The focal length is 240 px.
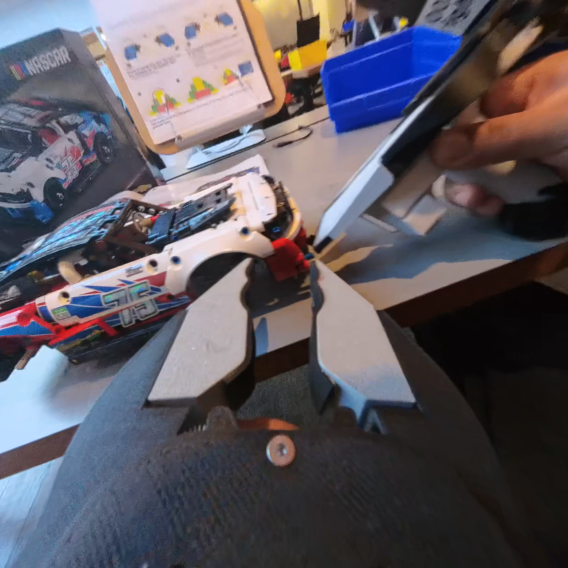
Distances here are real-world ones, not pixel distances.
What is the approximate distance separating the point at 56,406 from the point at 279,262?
0.658 ft

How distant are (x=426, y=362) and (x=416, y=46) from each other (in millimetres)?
763

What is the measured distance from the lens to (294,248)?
0.525 feet

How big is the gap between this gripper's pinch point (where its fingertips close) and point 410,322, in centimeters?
10.7

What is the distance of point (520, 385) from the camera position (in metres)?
0.21

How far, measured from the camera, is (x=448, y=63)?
131 millimetres

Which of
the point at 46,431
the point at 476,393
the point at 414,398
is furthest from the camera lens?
the point at 476,393

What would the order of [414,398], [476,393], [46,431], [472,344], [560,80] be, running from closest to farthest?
[414,398] < [560,80] < [46,431] < [476,393] < [472,344]

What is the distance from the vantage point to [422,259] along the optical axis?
0.18 m

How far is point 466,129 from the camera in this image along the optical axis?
12.9 centimetres

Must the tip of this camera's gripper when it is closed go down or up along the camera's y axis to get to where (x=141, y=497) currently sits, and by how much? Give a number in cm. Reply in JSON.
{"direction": "down", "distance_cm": 5.4}

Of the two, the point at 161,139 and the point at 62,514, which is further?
the point at 161,139

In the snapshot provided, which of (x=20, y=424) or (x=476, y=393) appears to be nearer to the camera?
(x=20, y=424)

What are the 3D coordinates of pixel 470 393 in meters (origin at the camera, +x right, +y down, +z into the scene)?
(0.189, 0.111, 0.242)

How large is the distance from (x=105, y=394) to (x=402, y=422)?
0.254ft

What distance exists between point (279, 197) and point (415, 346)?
0.15 meters

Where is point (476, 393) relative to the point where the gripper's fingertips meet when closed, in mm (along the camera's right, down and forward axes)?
(192, 124, 85)

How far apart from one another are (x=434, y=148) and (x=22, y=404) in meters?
0.35

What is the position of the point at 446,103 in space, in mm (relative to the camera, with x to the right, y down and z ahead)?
(79, -87, 115)

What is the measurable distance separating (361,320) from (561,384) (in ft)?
0.74

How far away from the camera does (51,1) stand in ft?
13.19

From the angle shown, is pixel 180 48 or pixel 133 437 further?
pixel 180 48

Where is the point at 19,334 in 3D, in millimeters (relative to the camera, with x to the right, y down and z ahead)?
(-172, 33, 155)

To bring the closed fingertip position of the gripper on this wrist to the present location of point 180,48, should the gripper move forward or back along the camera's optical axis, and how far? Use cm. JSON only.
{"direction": "forward", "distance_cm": 35.7}

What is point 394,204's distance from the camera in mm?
149

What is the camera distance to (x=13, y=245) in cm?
49.4

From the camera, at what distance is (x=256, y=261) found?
0.544ft
